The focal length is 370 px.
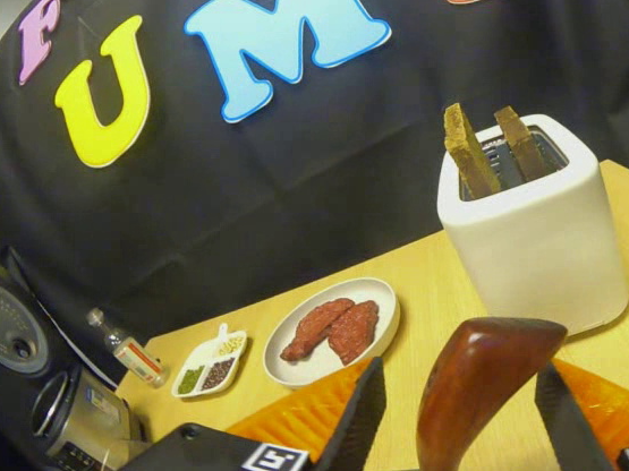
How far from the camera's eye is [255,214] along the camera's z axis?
0.680m

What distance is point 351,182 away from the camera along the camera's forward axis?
0.622m

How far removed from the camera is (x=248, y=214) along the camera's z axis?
683 millimetres

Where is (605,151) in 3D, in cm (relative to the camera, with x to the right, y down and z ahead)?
(52.1, -17.8, 48.9)

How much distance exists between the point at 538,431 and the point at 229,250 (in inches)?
25.04

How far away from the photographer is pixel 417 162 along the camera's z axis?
1.918 ft

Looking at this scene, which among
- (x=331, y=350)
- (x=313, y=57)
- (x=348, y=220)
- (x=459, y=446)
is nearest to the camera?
(x=459, y=446)

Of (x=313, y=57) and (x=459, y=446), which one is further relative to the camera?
(x=313, y=57)

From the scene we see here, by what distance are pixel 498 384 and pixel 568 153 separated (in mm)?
190

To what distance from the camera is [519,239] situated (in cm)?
19.3

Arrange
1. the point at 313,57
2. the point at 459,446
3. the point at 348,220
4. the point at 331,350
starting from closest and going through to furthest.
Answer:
the point at 459,446
the point at 331,350
the point at 313,57
the point at 348,220

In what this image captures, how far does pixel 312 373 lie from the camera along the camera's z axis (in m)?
0.392

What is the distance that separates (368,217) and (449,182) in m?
0.380

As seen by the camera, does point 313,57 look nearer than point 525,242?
No

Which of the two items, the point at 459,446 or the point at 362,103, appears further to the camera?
the point at 362,103

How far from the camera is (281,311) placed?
601 mm

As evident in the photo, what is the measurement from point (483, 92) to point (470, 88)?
0.023 meters

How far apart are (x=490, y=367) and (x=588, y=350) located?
0.734 ft

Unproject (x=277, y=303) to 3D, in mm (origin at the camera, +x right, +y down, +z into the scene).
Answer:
(-72, 135, 637)

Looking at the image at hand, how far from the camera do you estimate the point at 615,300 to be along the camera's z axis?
0.199 metres

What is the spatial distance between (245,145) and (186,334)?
0.471 m

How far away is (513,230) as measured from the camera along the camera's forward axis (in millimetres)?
192

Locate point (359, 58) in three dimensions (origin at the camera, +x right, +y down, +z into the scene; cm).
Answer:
(5.2, -33.0, 53.8)
